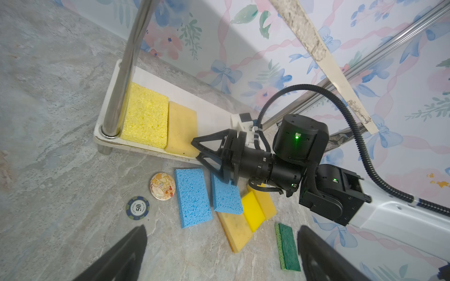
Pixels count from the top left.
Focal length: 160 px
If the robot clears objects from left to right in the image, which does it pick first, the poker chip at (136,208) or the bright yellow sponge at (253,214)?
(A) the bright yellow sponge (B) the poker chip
B
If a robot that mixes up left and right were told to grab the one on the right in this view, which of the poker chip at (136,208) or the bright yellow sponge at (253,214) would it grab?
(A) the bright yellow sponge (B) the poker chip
B
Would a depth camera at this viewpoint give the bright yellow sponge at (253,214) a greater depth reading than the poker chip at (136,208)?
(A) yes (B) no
A
